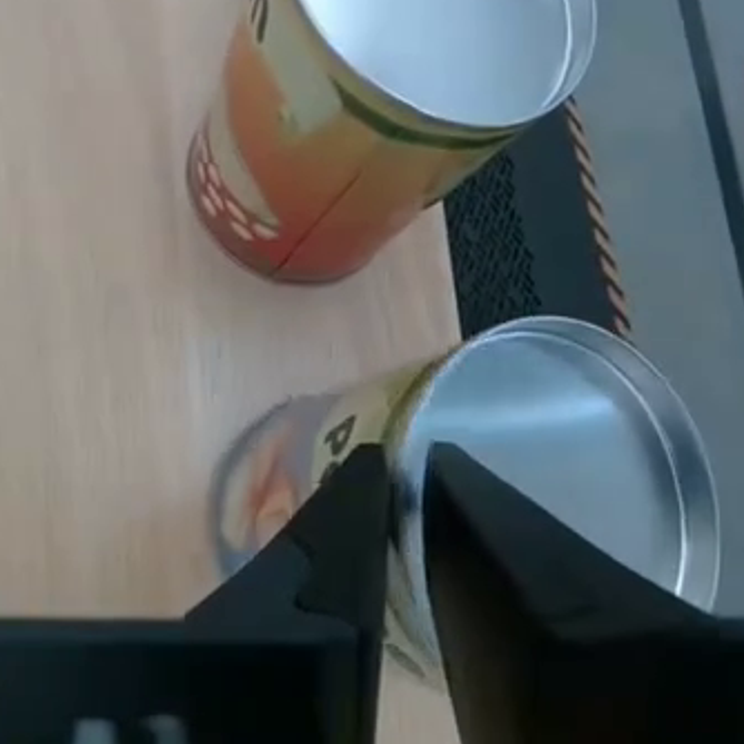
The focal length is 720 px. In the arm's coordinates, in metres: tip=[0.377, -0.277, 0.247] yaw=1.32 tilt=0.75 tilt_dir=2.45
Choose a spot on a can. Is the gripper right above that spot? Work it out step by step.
Can: pixel (408, 50)
Going straight down, the gripper lands at: (247, 517)
Error right in the picture ≈ 0.001 m
Error up in the picture ≈ 0.074 m
Picture right, in the arm's axes = (cos(yaw), sin(yaw)) = (cos(1.32), sin(1.32)) = (0.248, 0.969)
Picture up, in the arm's axes = (-sin(yaw), cos(yaw)) = (-0.969, 0.248)
Move = error right × picture right + error up × picture up = 0.001 × (0.248, 0.969) + 0.074 × (-0.969, 0.248) = (-0.071, 0.019) m
New position = tip + move = (0.377, -0.277) + (-0.071, 0.019) = (0.306, -0.258) m
Length of the move = √((-0.071)² + 0.019²) = 0.073 m
Lined up (within 0.02 m)? 0.073 ≥ 0.02, so no
